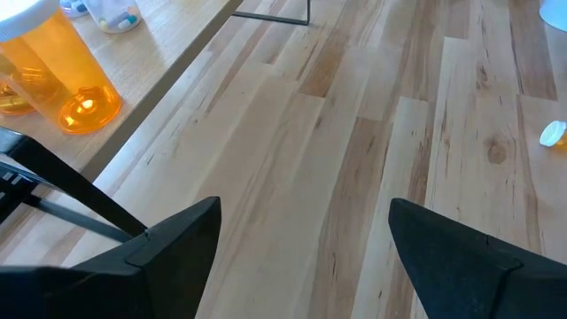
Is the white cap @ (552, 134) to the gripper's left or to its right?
right

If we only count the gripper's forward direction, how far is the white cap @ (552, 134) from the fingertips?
0.196 m

